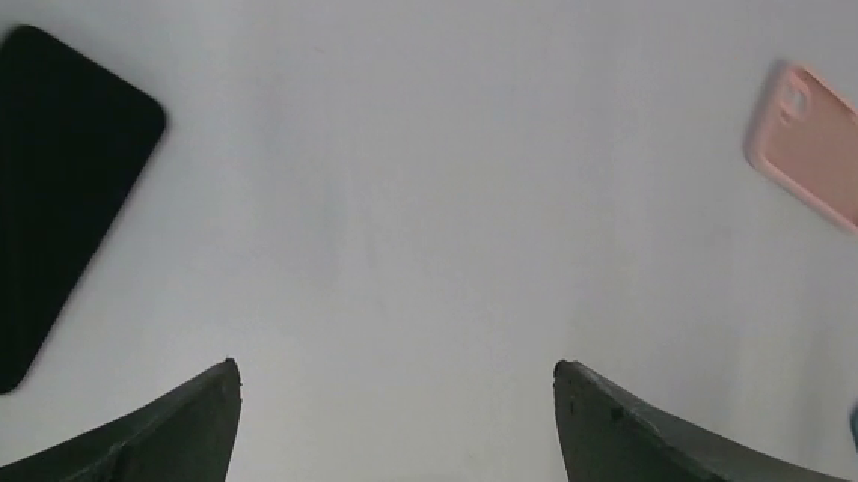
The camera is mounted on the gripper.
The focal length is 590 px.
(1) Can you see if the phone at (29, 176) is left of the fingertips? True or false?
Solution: True
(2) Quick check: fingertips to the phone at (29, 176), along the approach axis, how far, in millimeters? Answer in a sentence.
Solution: Counting only the direction the gripper points, the phone at (29, 176) is ahead of the jaw tips by 115mm.
